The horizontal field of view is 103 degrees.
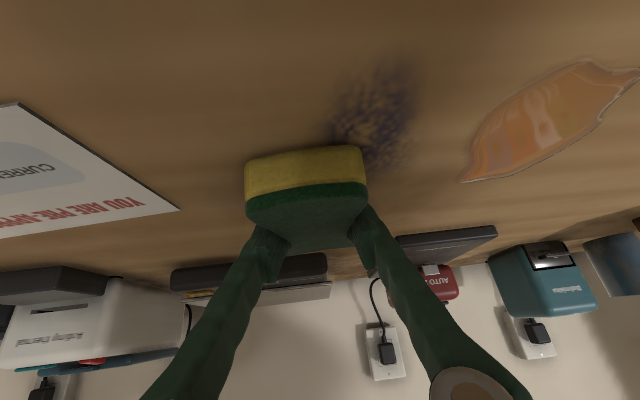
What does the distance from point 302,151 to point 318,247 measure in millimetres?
89

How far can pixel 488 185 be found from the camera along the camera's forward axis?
20.6cm

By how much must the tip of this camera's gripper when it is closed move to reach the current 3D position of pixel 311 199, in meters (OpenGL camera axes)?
(-0.002, 0.019, 0.054)

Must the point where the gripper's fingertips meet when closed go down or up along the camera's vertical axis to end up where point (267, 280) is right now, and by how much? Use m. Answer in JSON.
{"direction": "down", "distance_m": 0.028}

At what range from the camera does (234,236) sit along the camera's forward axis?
245 mm

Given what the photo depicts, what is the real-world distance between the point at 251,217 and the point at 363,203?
5.7 cm

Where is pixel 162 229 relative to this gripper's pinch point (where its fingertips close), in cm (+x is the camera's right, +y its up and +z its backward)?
(-12.9, -0.6, -3.5)

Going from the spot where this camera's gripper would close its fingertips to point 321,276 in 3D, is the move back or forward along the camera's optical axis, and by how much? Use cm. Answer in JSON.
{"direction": "forward", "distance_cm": 13.9}

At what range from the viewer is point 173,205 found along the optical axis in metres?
0.173

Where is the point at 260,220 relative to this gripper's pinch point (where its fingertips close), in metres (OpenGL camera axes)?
(-0.029, 0.008, 0.042)

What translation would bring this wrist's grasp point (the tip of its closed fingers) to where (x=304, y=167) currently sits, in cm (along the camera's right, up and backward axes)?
(-0.6, 3.5, 4.7)

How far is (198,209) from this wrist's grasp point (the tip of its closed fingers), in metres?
0.088

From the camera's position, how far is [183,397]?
0.073 meters

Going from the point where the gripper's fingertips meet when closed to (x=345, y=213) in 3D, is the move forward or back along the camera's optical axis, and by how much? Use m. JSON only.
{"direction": "back", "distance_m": 0.037}

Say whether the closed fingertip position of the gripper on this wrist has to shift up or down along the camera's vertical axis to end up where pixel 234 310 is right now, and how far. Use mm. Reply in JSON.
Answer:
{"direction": "down", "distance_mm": 27}

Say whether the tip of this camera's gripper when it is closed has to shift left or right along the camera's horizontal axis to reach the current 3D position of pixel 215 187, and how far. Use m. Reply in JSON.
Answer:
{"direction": "left", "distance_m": 0.064}

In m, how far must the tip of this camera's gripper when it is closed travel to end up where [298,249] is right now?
0.029

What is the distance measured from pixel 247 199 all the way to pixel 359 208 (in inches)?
2.30

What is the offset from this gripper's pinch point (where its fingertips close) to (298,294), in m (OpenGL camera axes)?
(-0.031, -0.126, -0.213)

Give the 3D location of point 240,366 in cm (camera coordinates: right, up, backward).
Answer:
(-16.5, -34.5, -52.6)
